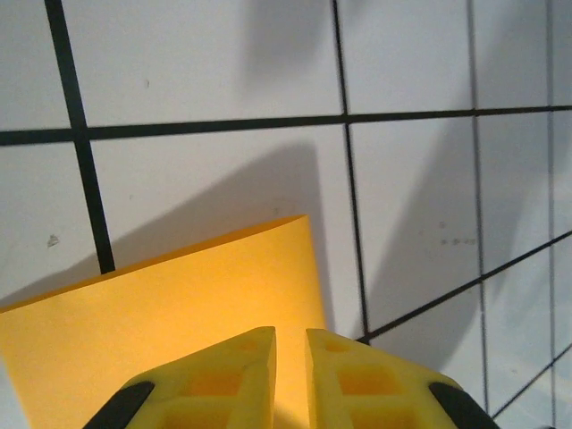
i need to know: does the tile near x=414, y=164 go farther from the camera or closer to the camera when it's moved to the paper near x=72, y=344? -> Closer.
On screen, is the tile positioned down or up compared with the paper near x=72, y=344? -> Up.
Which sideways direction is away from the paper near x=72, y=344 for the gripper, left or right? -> Right.
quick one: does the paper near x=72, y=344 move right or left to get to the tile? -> Right.
